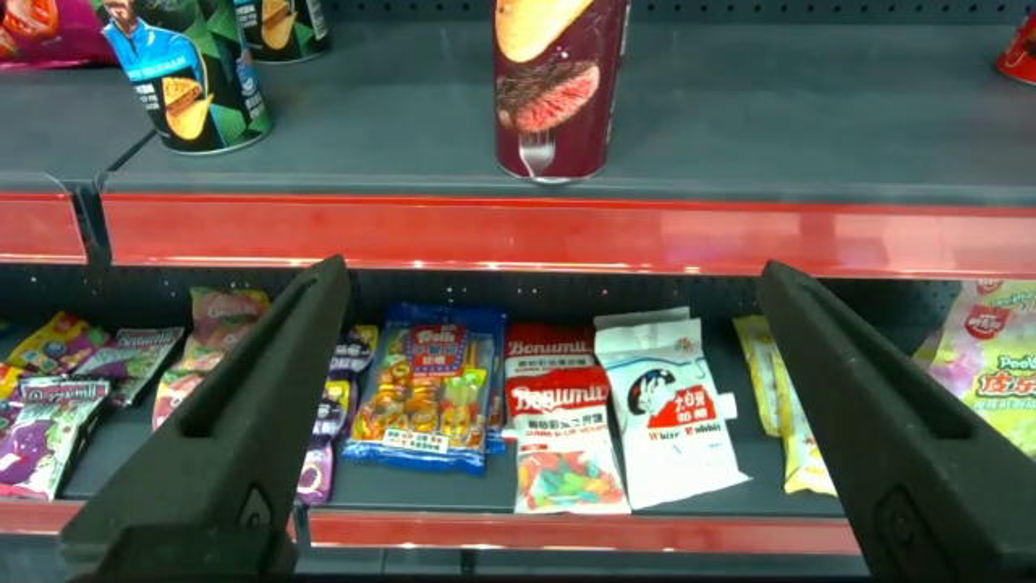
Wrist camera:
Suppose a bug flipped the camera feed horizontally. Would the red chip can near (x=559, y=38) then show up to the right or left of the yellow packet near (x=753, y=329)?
right

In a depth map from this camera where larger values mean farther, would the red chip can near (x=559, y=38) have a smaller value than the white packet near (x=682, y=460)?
yes

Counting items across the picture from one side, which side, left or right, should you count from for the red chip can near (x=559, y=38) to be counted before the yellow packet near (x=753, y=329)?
left

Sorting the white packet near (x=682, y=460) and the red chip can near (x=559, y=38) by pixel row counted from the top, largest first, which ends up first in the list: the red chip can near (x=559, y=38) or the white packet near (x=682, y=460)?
the white packet

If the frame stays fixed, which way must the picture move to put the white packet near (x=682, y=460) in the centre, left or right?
left

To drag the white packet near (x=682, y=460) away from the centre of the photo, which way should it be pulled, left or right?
right

